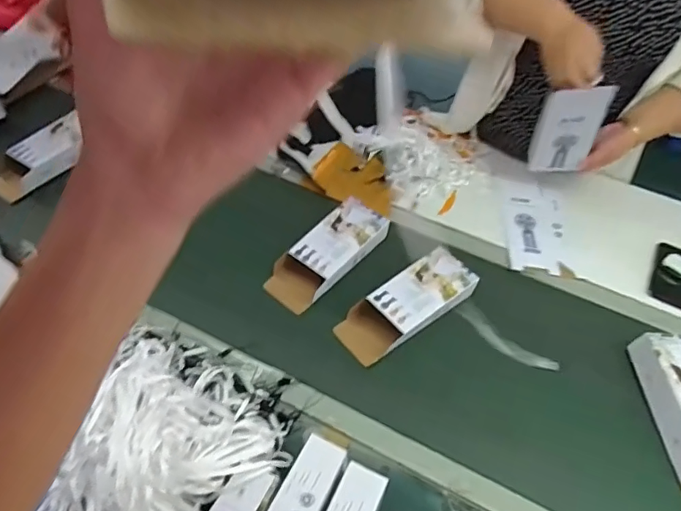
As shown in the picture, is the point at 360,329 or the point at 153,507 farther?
the point at 360,329

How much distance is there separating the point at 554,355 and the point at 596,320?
98 millimetres

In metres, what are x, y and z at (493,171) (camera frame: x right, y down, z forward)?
(0.331, -0.182, 1.116)

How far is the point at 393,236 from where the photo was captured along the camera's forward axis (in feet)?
3.315

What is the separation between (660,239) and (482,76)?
1.594ft

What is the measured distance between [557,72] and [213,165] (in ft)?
2.576

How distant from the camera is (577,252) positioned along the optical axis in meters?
1.005

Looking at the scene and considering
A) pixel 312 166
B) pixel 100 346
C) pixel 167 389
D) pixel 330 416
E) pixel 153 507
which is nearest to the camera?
pixel 100 346

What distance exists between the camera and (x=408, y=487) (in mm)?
725

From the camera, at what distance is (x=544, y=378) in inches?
37.32

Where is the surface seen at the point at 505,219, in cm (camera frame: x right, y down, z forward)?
(33.6, -7.3, 105.1)

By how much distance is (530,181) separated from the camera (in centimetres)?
112.1

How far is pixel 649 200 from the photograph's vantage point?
3.683ft

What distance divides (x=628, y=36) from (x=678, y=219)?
0.401 meters

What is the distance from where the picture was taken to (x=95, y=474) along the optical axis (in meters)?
0.597

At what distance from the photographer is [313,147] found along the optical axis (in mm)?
1148

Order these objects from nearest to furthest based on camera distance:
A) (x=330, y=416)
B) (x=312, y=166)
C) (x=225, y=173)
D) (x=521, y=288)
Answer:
(x=225, y=173) → (x=330, y=416) → (x=521, y=288) → (x=312, y=166)

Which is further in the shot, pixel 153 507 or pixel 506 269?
pixel 506 269

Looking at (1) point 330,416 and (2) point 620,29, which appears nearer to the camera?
(1) point 330,416

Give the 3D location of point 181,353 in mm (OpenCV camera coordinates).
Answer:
(-255, 157, 805)

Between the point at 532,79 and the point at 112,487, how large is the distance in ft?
3.293

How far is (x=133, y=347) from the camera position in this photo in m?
0.771

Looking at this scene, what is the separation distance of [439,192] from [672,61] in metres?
0.469
